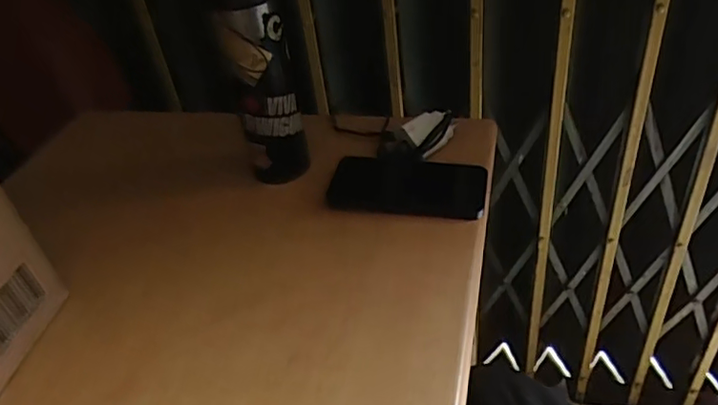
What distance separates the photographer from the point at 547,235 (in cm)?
96.0

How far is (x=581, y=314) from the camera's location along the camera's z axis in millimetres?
1074

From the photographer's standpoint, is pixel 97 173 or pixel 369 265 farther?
pixel 97 173

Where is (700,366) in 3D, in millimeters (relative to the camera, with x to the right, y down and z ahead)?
(645, 310, 1085)

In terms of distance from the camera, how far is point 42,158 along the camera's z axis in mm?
700

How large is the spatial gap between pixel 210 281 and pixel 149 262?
0.077m

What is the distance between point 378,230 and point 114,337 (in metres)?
0.249

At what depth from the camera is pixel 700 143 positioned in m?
0.801

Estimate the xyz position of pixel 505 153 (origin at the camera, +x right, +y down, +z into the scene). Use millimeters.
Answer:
(221, -74, 867)

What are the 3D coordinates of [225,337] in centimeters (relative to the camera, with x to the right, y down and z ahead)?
(-10.9, 11.1, 47.1)

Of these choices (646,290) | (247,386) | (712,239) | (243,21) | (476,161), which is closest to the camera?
(247,386)

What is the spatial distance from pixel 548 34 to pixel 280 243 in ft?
1.741

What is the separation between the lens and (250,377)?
1.437ft

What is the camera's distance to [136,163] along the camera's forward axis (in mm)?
691

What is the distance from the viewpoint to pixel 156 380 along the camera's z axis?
44.3cm

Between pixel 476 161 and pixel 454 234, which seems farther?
pixel 476 161

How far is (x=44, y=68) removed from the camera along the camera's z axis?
2.456 feet

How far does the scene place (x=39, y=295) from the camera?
1.585 feet

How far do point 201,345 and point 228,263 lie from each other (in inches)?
3.59

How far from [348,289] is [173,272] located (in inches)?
6.74

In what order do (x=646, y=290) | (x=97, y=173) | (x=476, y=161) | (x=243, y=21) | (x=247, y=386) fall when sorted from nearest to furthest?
1. (x=247, y=386)
2. (x=243, y=21)
3. (x=476, y=161)
4. (x=97, y=173)
5. (x=646, y=290)

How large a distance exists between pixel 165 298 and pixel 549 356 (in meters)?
1.014

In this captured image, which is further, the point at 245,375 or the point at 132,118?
the point at 132,118
